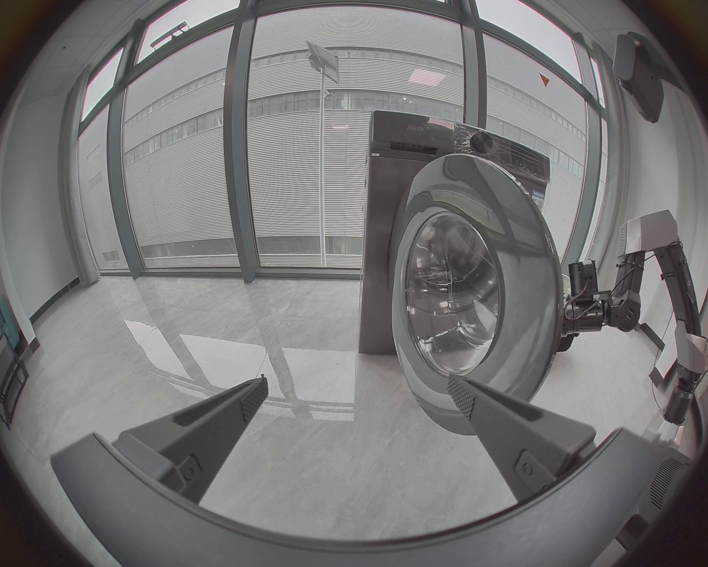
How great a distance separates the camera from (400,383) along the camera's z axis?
0.663m

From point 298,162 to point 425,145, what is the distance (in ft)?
3.091

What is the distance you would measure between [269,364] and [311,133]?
50.13 inches

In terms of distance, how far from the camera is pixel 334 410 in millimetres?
567

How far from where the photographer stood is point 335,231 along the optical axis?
1276mm

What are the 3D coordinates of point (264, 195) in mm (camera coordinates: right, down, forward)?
(-601, -590, 1156)

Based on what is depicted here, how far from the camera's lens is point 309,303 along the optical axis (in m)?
1.104

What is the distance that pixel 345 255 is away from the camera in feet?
4.450

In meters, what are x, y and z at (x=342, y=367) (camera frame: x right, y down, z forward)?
(-0.046, 0.335, 0.725)

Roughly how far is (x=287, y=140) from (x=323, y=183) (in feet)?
1.194

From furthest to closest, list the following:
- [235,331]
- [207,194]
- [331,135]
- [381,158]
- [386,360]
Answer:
[207,194], [331,135], [235,331], [386,360], [381,158]

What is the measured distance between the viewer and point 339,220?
4.072 ft

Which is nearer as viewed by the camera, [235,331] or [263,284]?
[235,331]

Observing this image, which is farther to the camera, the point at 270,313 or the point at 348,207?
the point at 348,207

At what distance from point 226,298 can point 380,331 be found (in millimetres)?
1006

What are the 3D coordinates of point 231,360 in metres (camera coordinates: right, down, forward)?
(-0.526, 0.329, 0.706)

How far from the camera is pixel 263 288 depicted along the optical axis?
1238 mm

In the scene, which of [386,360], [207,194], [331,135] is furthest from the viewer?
[207,194]

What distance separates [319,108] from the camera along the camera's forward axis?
2.948 ft

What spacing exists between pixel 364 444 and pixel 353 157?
54.27 inches

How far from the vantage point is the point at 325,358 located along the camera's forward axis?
76.1 centimetres

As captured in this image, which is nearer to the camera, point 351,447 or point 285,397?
point 351,447

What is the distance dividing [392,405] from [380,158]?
75.0 centimetres
